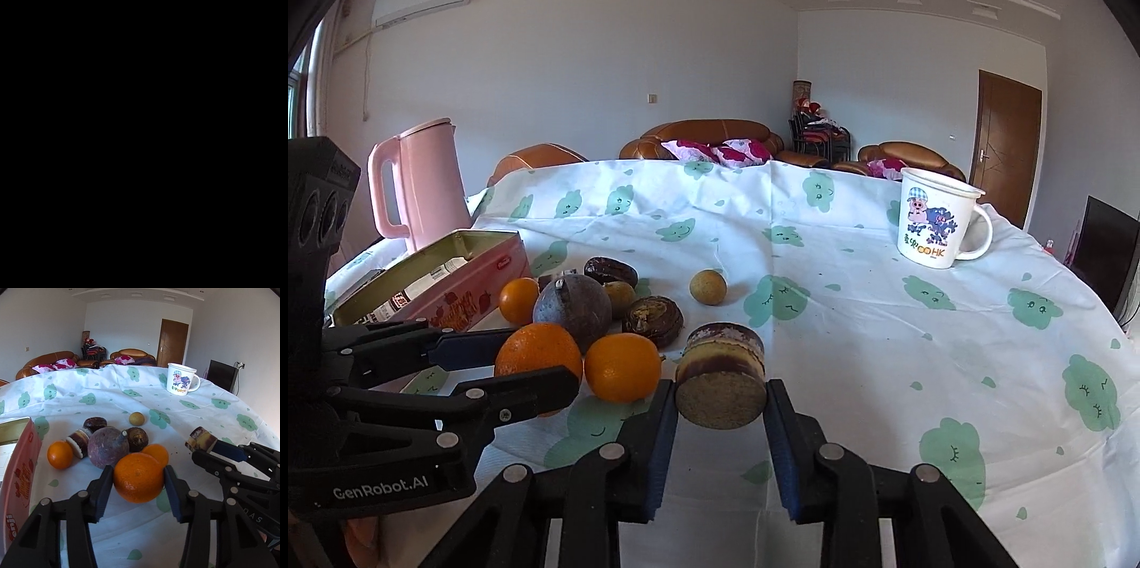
Query: I'm checking: the white cartoon mug located at (x=179, y=379) further than 60 cm from the camera?
A) No
B) Yes
Result: A)
Query: Which is farther away in this picture, the purple round fruit located at (x=107, y=449) or the small yellow-green fruit located at (x=136, y=418)?
A) the small yellow-green fruit
B) the purple round fruit
Result: A)
Query: What's the z-distance of pixel (x=108, y=345) from the camera?
A) 368 cm
B) 1327 cm
C) 699 cm
D) 194 cm
Result: A)
Query: Nearer to camera: pixel (x=202, y=338), or pixel (x=102, y=362)?
A) pixel (x=102, y=362)
B) pixel (x=202, y=338)
Result: B)
Query: I need to know: is pixel (x=155, y=544) over 5 cm from the camera?
A) No
B) Yes
Result: B)
Query: For this image, determine the depth of pixel (x=59, y=335).
A) 118 cm
B) 237 cm
Result: B)
Query: What distance is pixel (x=182, y=525) from the camera at?
A) 38 cm
B) 16 cm
C) 25 cm
D) 10 cm
Result: D)
Query: Is pixel (x=100, y=511) less than 3 cm out from the lens?
A) Yes
B) No
Result: B)
